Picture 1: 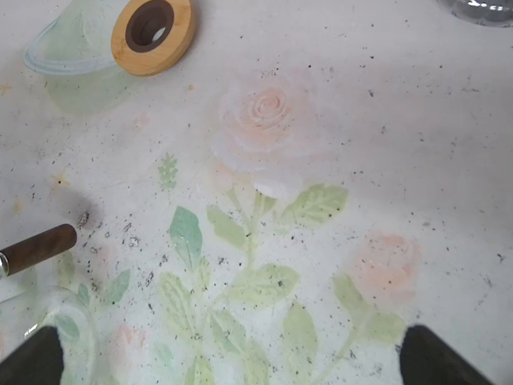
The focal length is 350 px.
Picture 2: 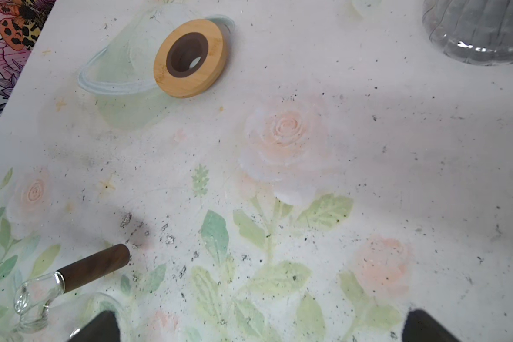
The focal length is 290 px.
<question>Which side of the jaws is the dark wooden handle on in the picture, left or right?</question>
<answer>Left</answer>
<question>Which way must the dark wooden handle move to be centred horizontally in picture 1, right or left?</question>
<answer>Right</answer>
